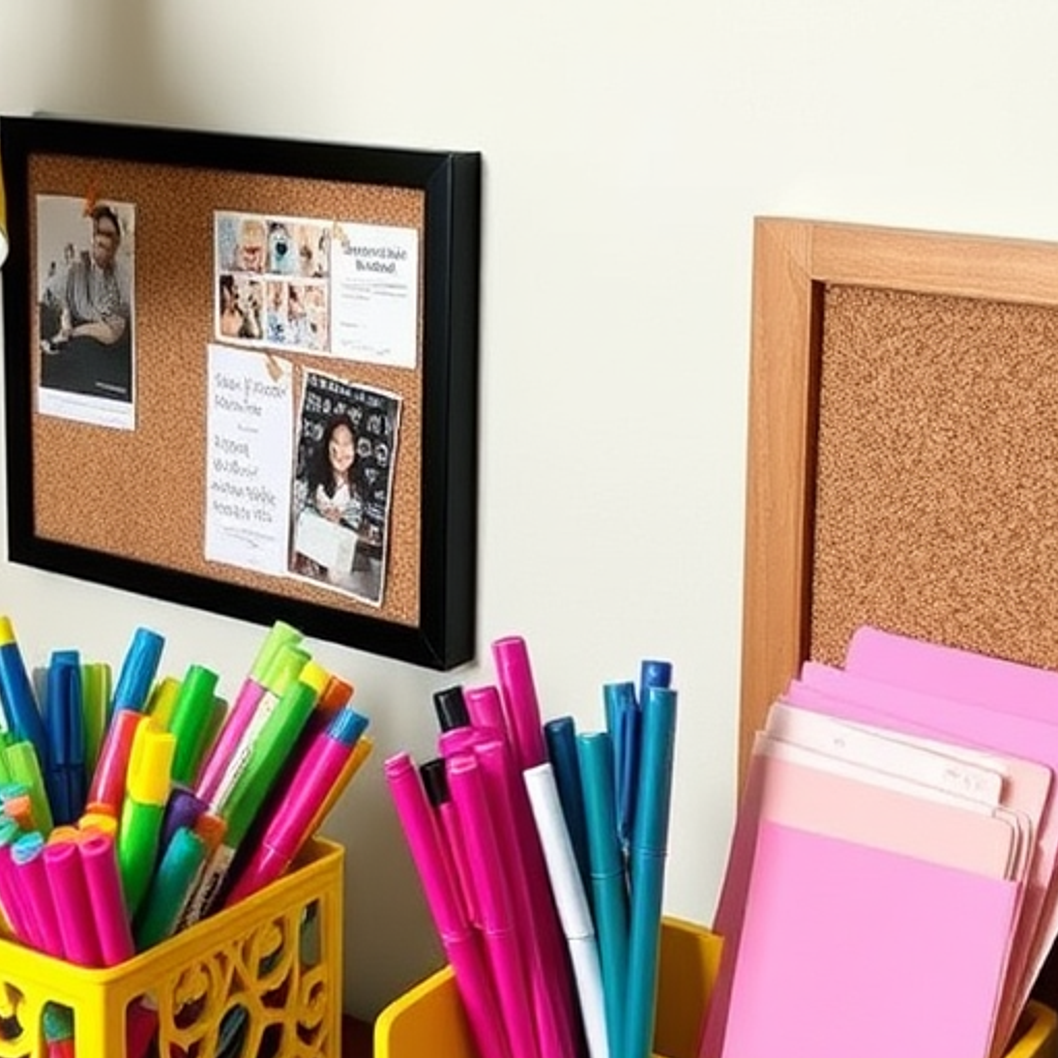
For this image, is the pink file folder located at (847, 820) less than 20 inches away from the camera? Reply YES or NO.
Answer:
NO
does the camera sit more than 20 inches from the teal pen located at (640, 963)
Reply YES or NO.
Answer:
YES
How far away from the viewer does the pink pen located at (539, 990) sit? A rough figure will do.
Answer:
33 inches
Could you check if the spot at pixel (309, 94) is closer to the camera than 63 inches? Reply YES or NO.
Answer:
YES
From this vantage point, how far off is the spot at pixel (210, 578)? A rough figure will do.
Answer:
41 inches
